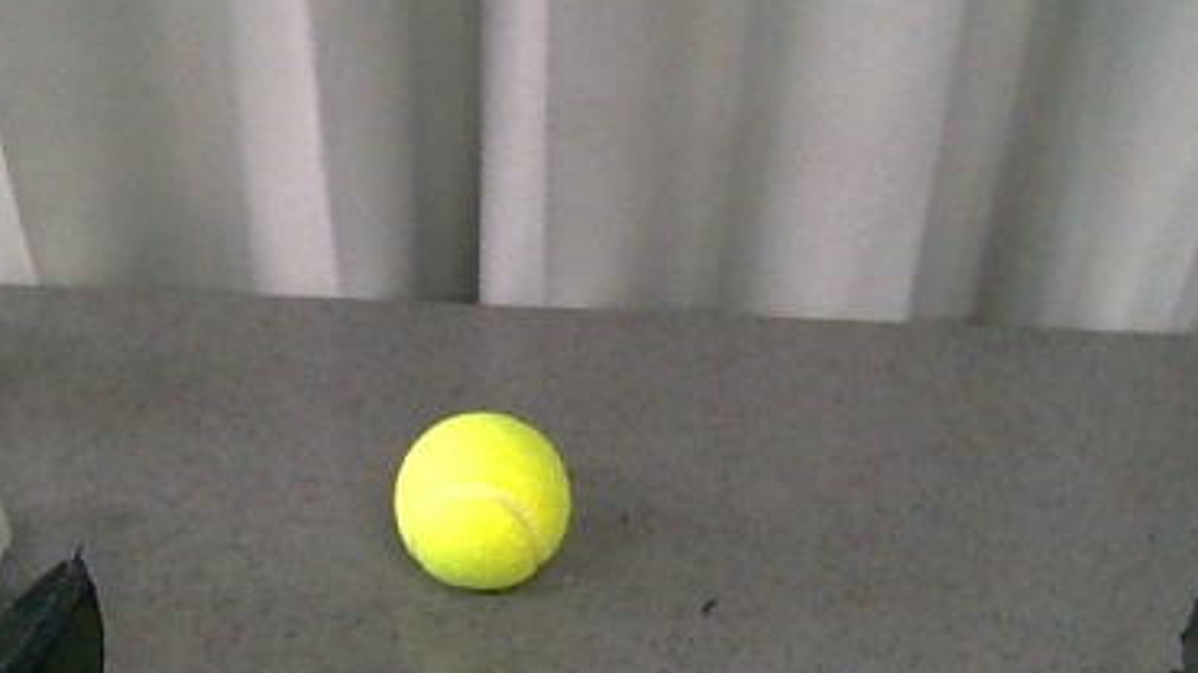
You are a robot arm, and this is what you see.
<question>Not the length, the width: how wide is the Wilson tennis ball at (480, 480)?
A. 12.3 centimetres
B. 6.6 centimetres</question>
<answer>B</answer>
